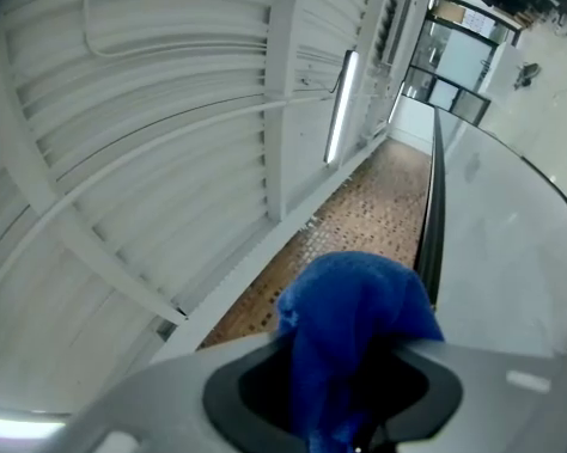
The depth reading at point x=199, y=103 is 3.0 ft.
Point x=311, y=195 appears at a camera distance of 7.7 ft.
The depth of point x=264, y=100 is 4.0 ft.
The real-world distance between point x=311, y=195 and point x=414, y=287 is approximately 7.6 ft.
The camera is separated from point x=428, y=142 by 12.2 ft.
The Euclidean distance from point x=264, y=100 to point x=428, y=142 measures 16.0 ft.
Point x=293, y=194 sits 7.6 ft from the camera.
